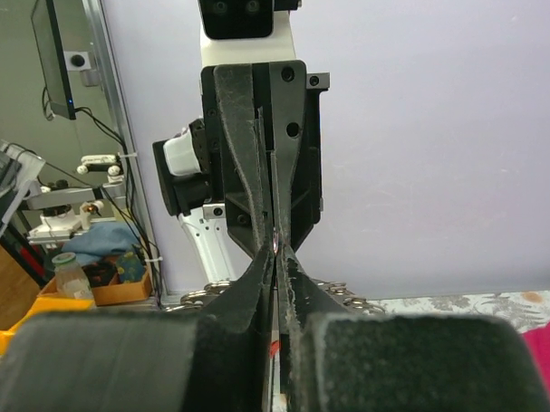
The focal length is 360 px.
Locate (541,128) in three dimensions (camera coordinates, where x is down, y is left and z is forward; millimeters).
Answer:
(-166, -567, 741)

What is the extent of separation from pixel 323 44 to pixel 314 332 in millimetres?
753

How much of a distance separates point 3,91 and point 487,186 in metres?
2.72

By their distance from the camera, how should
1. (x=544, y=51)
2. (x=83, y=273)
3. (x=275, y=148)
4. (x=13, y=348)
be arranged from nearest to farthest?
(x=13, y=348) → (x=275, y=148) → (x=544, y=51) → (x=83, y=273)

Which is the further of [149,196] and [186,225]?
[149,196]

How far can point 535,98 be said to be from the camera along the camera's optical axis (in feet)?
2.36

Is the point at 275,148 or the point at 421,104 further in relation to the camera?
the point at 421,104

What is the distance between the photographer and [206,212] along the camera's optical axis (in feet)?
0.77

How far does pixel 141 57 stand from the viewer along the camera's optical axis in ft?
2.39

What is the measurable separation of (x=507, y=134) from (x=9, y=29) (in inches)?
105.11

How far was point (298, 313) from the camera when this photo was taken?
0.251 feet

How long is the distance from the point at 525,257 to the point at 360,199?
441 millimetres

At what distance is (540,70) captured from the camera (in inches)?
27.62

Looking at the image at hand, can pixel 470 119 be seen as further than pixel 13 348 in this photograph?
Yes

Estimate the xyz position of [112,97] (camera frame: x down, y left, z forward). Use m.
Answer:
(-0.228, 0.340, 0.742)

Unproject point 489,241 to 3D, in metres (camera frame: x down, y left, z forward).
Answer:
(0.085, -0.515, 0.839)

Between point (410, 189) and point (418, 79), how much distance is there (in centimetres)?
23.8

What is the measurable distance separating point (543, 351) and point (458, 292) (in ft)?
0.91

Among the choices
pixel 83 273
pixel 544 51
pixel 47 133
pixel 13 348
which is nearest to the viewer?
pixel 13 348

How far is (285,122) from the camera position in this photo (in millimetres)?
190

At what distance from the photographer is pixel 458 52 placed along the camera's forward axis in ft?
2.29

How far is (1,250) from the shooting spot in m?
2.06

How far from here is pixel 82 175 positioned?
1879mm
